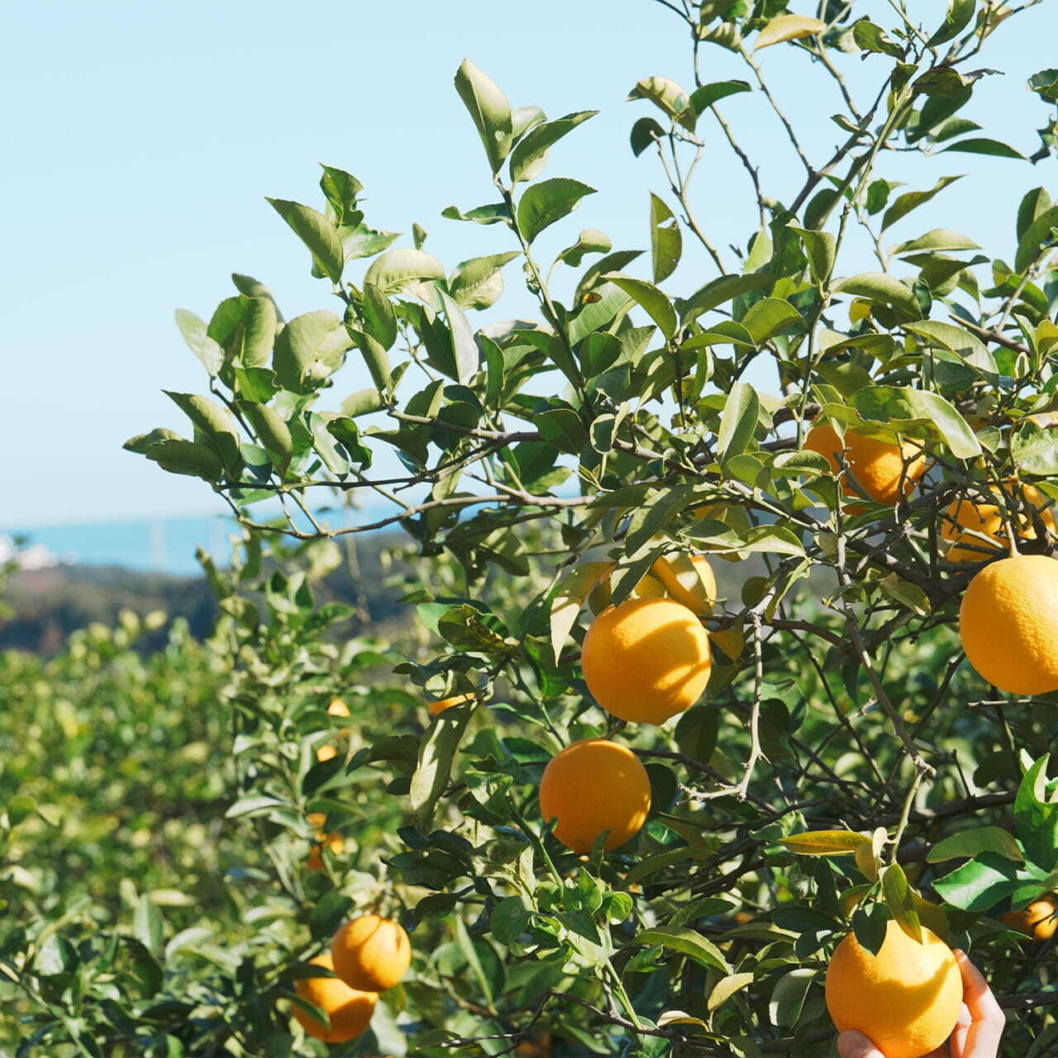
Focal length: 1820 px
> Given the cluster of oranges at (355, 977) and the green leaf at (437, 760), return the one closer to the camera.
Should be the green leaf.
> Given point (540, 480) and the yellow citrus fruit at (646, 660), return the one closer to the camera.
Should be the yellow citrus fruit at (646, 660).
> Given point (262, 747) and point (423, 336), return the one closer to the camera.
Should be point (423, 336).
> How far is point (275, 709) from me, looking through this camera?
I'd estimate 1.85 m.
> Determine the distance from the yellow citrus fruit at (646, 660) to the green leaf at (437, 760).
About 0.19 m.
> Based on this photo, what's the distance between point (540, 480) and the cluster of oranges at (355, 977)?
Roughly 0.46 m.
